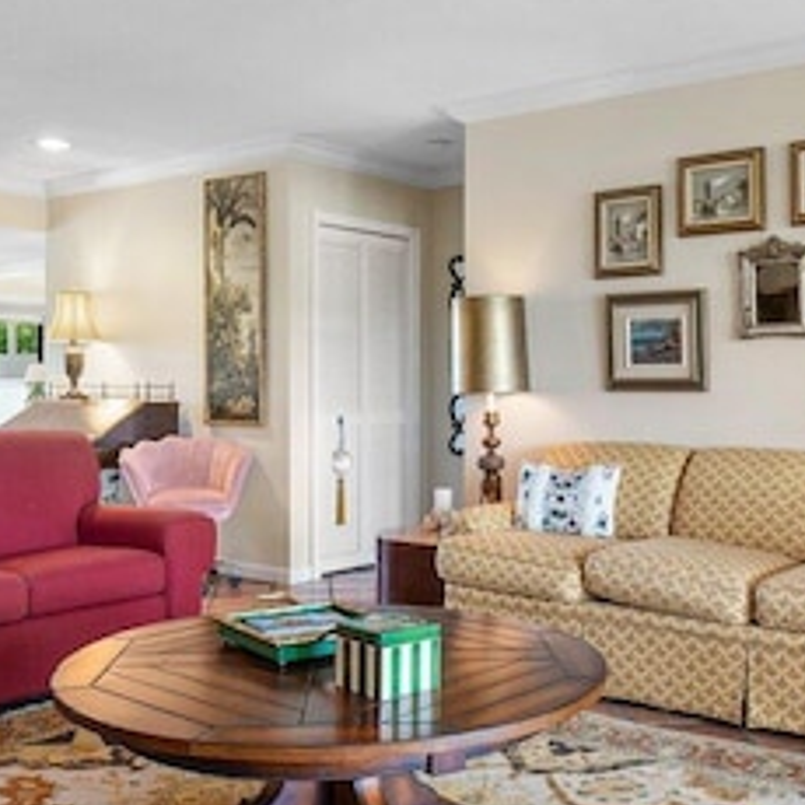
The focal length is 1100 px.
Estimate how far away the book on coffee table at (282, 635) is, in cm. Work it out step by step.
Edges: (218, 631), (350, 616)
Actual span: about 31.5 cm
Apparent span = sqrt((350 - 218)^2 + (631 - 616)^2) = 133 px
Depth = focal length * actual span / apparent span = 1100 * 31.5 / 133 = 260.5 cm
